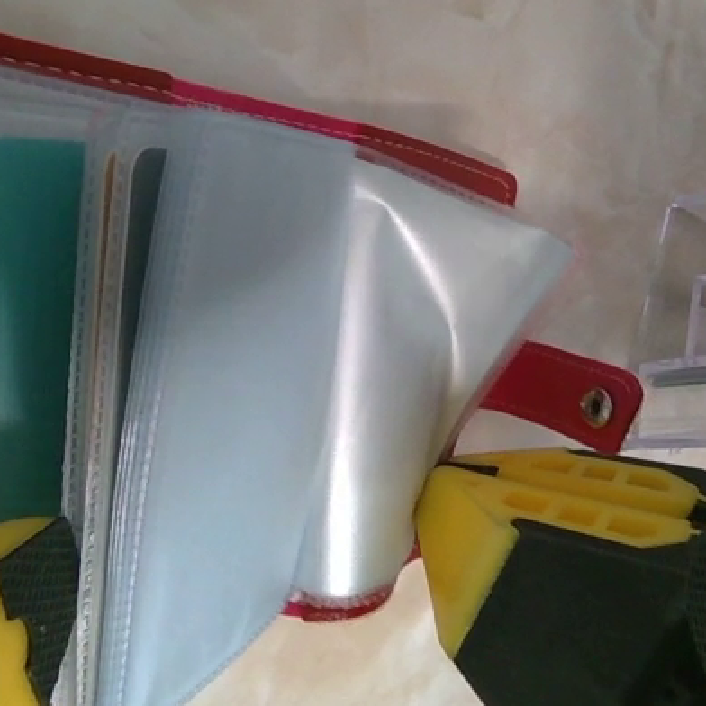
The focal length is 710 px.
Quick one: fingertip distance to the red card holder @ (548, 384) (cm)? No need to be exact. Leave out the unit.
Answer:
10
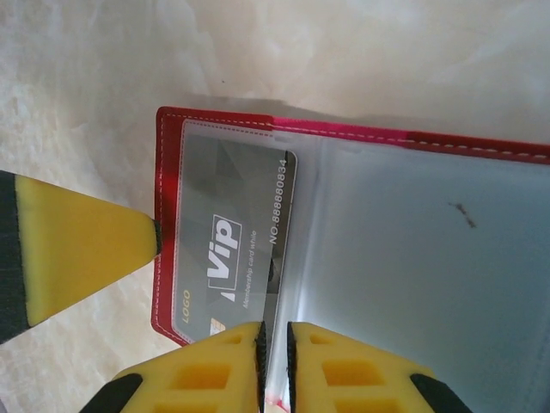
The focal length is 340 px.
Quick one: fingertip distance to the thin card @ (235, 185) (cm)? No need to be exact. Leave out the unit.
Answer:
5
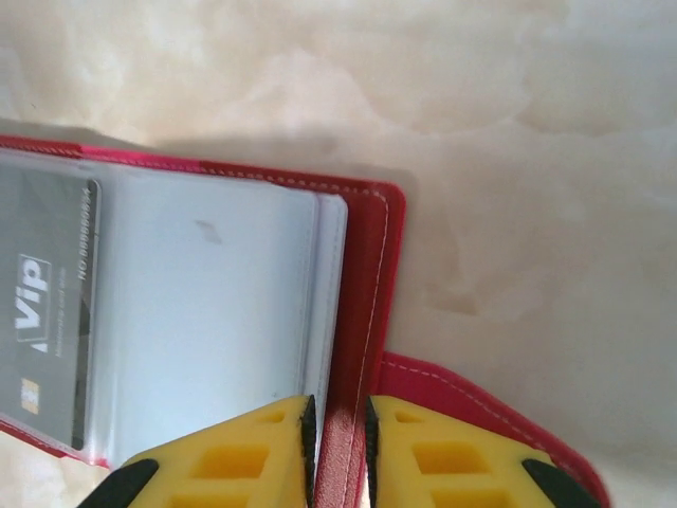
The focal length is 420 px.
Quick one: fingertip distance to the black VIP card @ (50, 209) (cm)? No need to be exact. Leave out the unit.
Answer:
11
